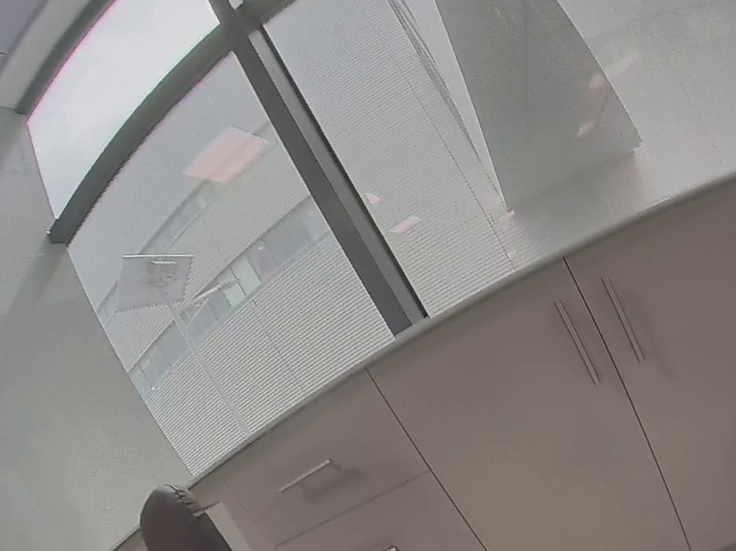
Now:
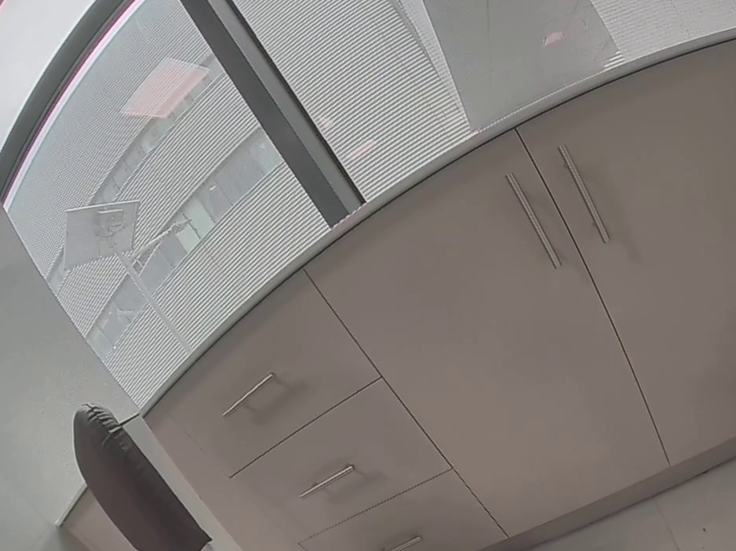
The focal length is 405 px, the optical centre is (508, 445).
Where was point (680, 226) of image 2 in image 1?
[708, 345]
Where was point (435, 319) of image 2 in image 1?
[484, 423]
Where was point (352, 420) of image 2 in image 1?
[400, 506]
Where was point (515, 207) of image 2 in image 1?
[560, 327]
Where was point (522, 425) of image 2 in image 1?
[557, 520]
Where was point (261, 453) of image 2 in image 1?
[310, 528]
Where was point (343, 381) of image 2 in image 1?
[395, 471]
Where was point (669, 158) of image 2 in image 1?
[699, 283]
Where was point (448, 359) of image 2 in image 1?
[493, 458]
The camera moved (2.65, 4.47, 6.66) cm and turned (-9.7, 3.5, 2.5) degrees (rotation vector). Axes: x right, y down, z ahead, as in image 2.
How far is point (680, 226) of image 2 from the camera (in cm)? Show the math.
In image 1: (708, 345)
Lens distortion: too large to triangulate
Estimated depth ≈ 54.3 cm
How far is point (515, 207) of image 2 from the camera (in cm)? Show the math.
In image 1: (560, 327)
Lens distortion: too large to triangulate
Estimated depth ≈ 52.8 cm
